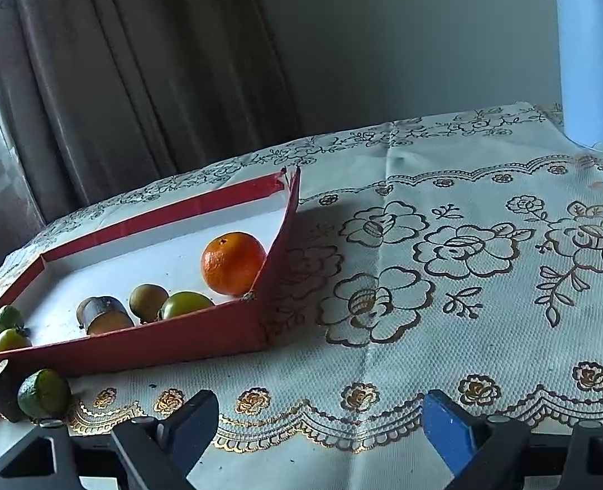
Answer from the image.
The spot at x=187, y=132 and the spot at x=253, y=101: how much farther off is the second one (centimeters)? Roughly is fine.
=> 23 cm.
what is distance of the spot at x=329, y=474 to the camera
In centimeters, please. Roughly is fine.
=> 14 cm.
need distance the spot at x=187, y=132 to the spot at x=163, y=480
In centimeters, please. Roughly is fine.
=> 105 cm.
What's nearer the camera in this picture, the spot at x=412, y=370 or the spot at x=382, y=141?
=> The spot at x=412, y=370.
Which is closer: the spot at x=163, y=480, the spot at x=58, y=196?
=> The spot at x=163, y=480.
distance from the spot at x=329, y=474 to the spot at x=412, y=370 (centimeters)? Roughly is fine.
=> 6 cm.
